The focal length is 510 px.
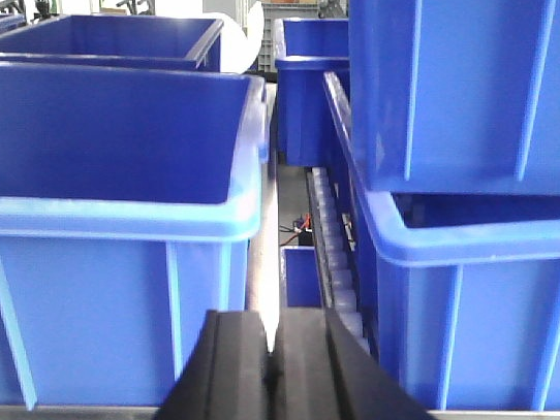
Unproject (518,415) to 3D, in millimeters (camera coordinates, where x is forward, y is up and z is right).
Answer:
(357, -140, 161)

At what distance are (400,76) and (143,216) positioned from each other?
0.168 metres

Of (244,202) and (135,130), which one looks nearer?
(244,202)

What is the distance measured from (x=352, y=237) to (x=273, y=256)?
131mm

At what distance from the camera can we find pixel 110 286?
29.7cm

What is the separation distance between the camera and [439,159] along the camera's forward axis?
1.061ft

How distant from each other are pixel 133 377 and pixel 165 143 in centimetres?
30.7

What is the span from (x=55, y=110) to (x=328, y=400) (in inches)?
22.16

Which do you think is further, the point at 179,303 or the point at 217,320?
the point at 179,303

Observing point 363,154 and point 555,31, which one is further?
point 363,154

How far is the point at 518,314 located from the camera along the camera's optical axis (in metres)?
0.323

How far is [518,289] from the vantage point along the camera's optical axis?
1.028 feet

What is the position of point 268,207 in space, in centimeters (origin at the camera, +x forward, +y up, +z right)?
(62.7, 0.2, -1.5)

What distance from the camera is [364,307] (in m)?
0.489

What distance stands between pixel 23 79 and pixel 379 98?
420mm

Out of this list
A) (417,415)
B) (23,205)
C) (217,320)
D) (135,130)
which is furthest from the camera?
(135,130)

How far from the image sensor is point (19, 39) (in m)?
0.831

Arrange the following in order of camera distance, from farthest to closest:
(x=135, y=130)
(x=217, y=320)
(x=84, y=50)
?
(x=84, y=50) > (x=135, y=130) > (x=217, y=320)

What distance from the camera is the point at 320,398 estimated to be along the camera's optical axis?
8.3cm

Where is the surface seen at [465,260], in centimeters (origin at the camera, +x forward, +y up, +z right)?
(29.1, -2.8, 10.3)

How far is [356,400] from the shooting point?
78 millimetres

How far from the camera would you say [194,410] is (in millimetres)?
77

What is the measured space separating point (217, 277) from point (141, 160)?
326 millimetres
